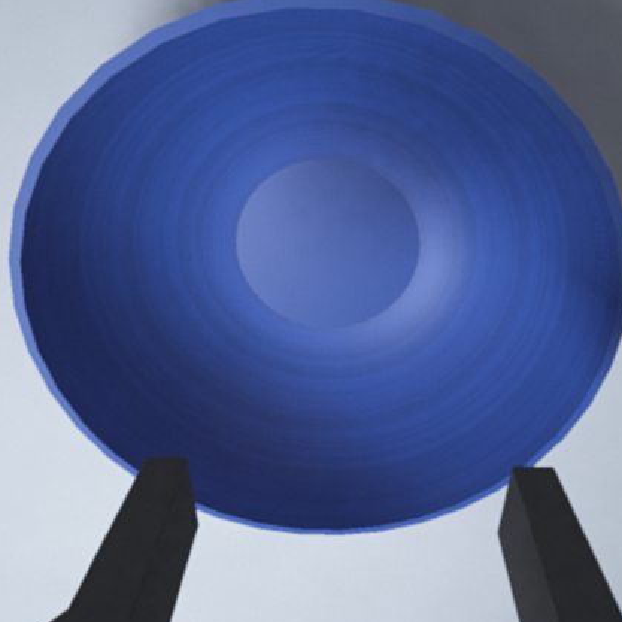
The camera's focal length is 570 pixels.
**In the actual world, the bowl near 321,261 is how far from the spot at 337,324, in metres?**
approximately 0.029 metres

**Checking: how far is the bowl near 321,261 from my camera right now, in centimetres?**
approximately 22.2 centimetres

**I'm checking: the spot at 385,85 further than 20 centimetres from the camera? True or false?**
false

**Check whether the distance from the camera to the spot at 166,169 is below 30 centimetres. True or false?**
true

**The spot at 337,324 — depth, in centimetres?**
approximately 23.6 centimetres

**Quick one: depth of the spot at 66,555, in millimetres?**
approximately 328 millimetres

